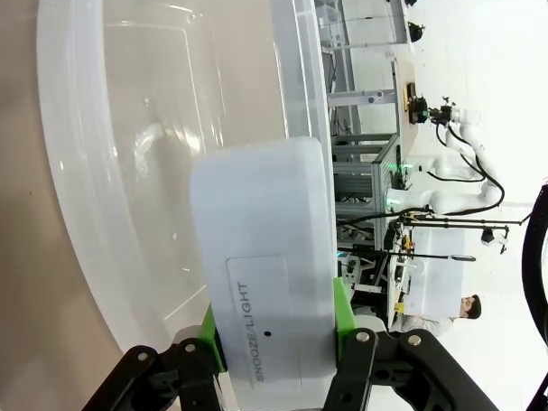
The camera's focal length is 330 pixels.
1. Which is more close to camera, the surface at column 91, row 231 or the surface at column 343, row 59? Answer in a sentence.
When the surface at column 91, row 231 and the surface at column 343, row 59 are compared by distance to the camera, the closer is the surface at column 91, row 231.
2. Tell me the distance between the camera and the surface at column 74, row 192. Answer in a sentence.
The distance from the camera to the surface at column 74, row 192 is 0.17 meters.
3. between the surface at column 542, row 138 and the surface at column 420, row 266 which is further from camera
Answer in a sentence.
As for the surface at column 542, row 138 and the surface at column 420, row 266, the farther away is the surface at column 542, row 138.
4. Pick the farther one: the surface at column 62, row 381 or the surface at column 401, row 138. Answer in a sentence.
Out of the surface at column 62, row 381 and the surface at column 401, row 138, the one further from the camera is the surface at column 401, row 138.
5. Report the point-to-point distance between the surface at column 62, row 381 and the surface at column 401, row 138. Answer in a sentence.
As the crow flies, the surface at column 62, row 381 to the surface at column 401, row 138 is 1.79 meters.
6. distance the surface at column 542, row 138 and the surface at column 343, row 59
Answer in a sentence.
Going straight from the surface at column 542, row 138 to the surface at column 343, row 59 covers 2.29 meters.
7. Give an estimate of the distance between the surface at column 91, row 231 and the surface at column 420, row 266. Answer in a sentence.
A string stretched from the surface at column 91, row 231 to the surface at column 420, row 266 would measure 2.06 meters.
